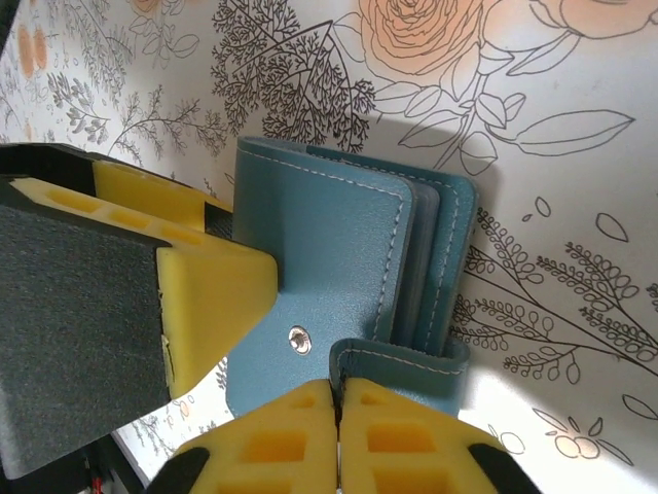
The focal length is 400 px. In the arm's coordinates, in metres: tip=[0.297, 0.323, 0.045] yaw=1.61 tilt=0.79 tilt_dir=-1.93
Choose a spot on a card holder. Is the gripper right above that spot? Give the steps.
Card holder: at (319, 237)
Where the gripper would land: (410, 355)
Error right in the image: about -0.016 m
Error up in the image: about 0.036 m
Image right, in the arm's axes = (cos(yaw), sin(yaw)) = (cos(1.61), sin(1.61)) = (-0.039, 0.999)
Image up, in the arm's axes = (-sin(yaw), cos(yaw)) = (-0.999, -0.039)
Move = error right * image right + error up * image up = -0.016 * (-0.039, 0.999) + 0.036 * (-0.999, -0.039) = (-0.035, -0.017) m
Goal = tip + move = (0.297, 0.323) + (-0.035, -0.017) = (0.262, 0.306) m
Distance to move = sqrt((-0.035)^2 + (-0.017)^2) = 0.039 m
Lined up (within 0.02 m)? 0.039 >= 0.02, so no
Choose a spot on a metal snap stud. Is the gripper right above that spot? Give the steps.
Metal snap stud: at (298, 340)
Where the gripper would land: (410, 355)
Error right in the image: about -0.027 m
Error up in the image: about 0.004 m
Image right, in the arm's axes = (cos(yaw), sin(yaw)) = (cos(1.61), sin(1.61)) = (-0.039, 0.999)
Image up, in the arm's axes = (-sin(yaw), cos(yaw)) = (-0.999, -0.039)
Move = error right * image right + error up * image up = -0.027 * (-0.039, 0.999) + 0.004 * (-0.999, -0.039) = (-0.003, -0.027) m
Goal = tip + move = (0.297, 0.323) + (-0.003, -0.027) = (0.294, 0.296) m
Distance to move = sqrt((-0.003)^2 + (-0.027)^2) = 0.027 m
Lined up (within 0.02 m)? 0.027 >= 0.02, so no
